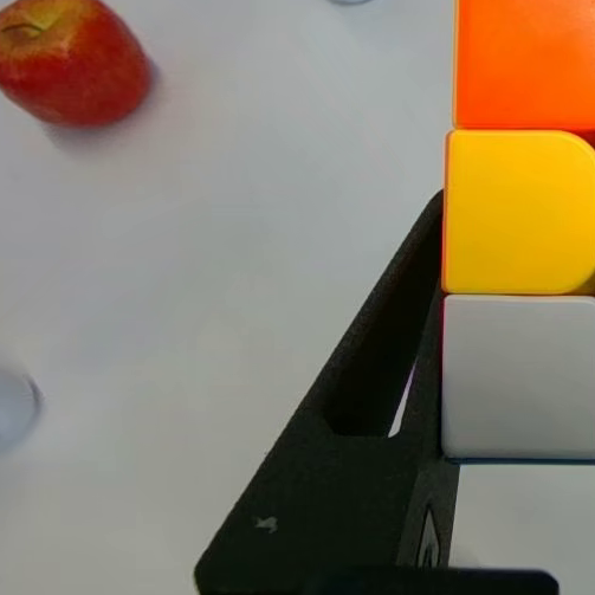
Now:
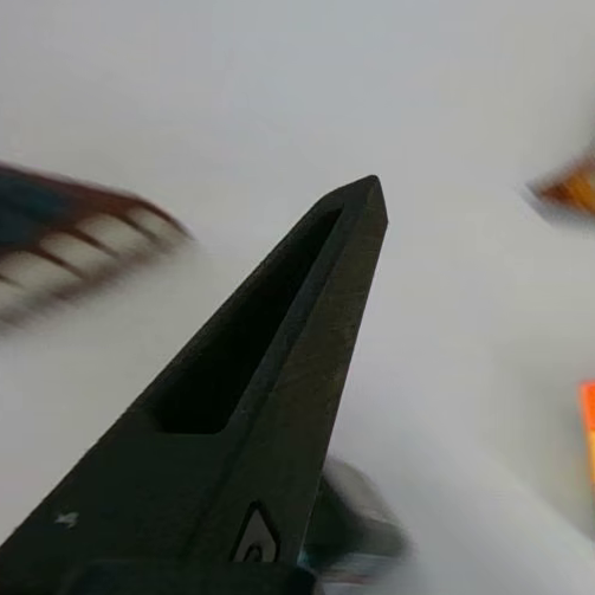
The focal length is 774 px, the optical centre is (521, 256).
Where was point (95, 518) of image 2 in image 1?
on the gripper
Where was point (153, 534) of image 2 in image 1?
on the gripper
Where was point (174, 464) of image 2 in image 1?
on the gripper
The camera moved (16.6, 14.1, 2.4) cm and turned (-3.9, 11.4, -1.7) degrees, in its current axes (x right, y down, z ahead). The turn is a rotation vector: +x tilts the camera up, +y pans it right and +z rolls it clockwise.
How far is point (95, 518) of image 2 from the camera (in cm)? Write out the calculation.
In image 1: it moves with the camera, so can't triangulate
Estimated depth ≈ 6.8 cm
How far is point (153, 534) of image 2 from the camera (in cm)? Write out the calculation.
In image 1: it moves with the camera, so can't triangulate
Estimated depth ≈ 6.8 cm
